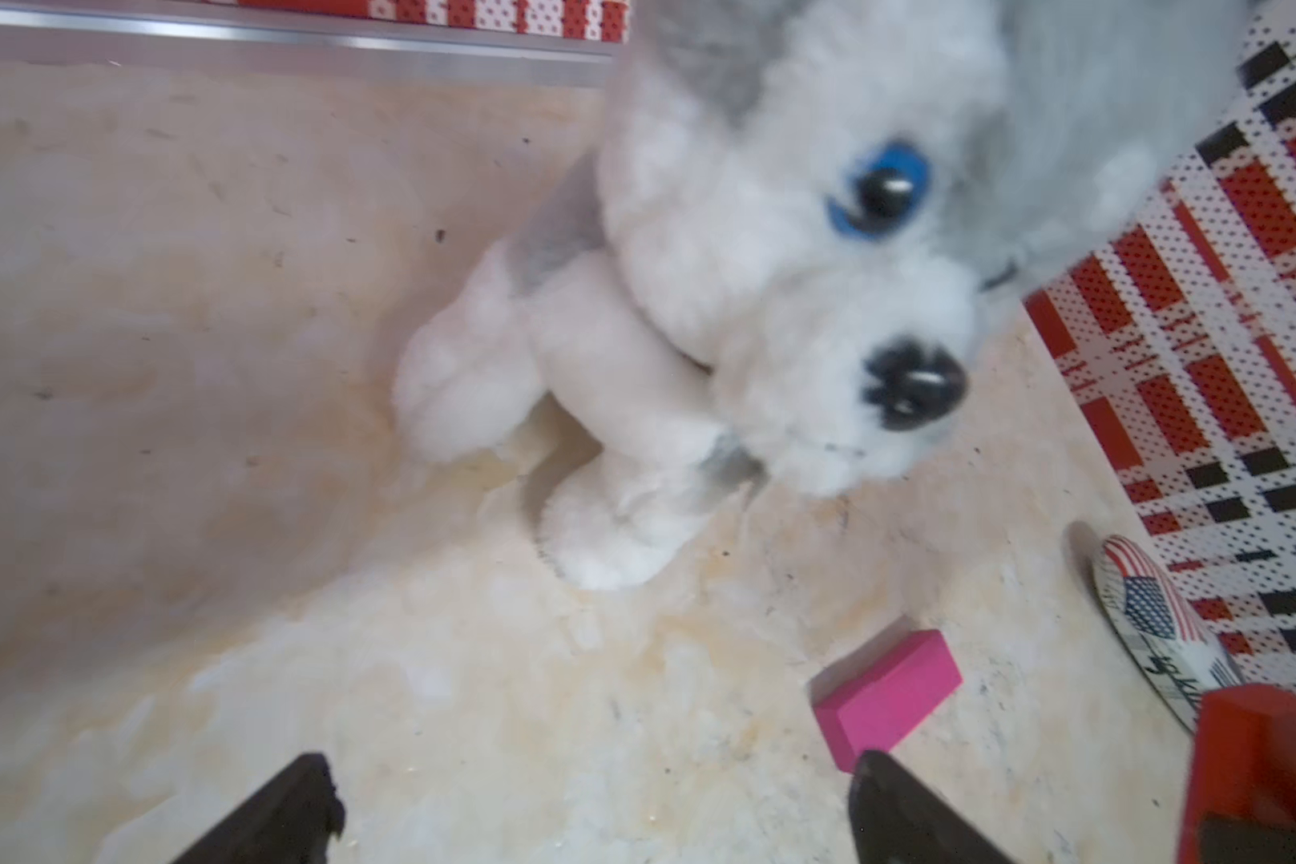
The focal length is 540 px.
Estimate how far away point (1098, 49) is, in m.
0.08
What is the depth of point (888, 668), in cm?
26.9
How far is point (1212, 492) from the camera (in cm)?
45.4
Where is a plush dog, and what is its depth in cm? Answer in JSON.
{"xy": [854, 168], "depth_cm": 8.5}
